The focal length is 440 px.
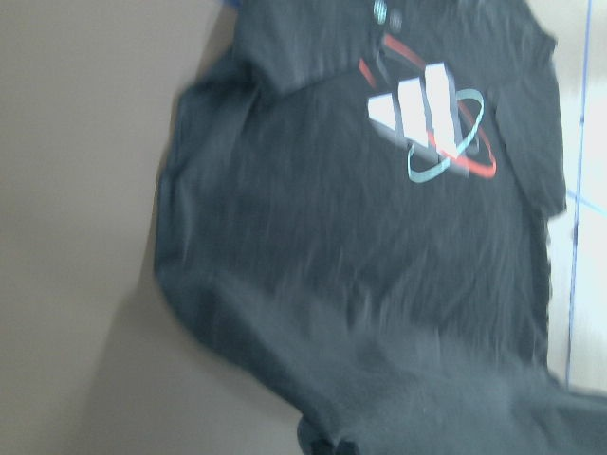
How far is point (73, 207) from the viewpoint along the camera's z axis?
29.8cm

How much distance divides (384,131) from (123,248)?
0.912ft

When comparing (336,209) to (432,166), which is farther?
(432,166)

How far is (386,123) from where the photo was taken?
455mm

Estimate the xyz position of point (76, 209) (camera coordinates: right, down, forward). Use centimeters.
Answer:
(-15.4, -1.4, 29.9)

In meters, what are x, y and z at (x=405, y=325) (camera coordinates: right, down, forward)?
(0.099, 0.093, 0.431)

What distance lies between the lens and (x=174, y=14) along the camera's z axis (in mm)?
356

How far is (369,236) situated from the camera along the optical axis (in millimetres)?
423

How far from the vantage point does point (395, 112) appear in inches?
18.32

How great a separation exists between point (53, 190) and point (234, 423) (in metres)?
0.215

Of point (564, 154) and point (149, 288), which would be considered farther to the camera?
point (564, 154)

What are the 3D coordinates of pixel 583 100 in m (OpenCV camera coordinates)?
(0.472, -0.218, 0.741)

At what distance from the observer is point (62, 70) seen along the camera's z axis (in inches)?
12.06

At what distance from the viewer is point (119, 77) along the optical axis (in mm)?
327

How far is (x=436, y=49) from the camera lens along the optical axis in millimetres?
520

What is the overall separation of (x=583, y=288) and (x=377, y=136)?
44.9cm

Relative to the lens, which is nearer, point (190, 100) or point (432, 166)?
point (190, 100)

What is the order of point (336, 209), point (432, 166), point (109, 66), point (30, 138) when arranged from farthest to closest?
1. point (432, 166)
2. point (336, 209)
3. point (109, 66)
4. point (30, 138)

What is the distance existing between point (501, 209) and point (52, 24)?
50.9cm

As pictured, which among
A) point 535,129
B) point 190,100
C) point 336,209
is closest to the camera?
point 190,100

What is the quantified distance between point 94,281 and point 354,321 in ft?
0.707

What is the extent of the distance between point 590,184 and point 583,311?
212 millimetres

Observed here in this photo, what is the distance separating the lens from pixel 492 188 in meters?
0.553
